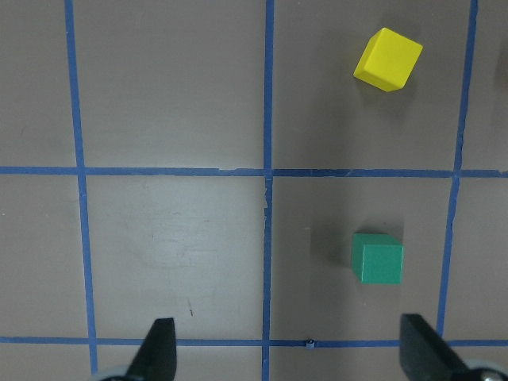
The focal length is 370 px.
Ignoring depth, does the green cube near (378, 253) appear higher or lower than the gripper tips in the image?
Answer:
Higher
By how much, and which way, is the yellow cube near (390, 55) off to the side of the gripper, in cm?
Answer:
13.1 to the right
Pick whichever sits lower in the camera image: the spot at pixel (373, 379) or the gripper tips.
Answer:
The spot at pixel (373, 379)
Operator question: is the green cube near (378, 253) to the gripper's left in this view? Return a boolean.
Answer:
False
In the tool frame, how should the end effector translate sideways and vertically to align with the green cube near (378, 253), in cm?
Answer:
13.0 to the right and 4.7 down
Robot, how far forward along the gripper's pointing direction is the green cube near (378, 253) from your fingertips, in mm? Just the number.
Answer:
274
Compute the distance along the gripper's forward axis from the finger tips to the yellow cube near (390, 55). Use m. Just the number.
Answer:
0.259
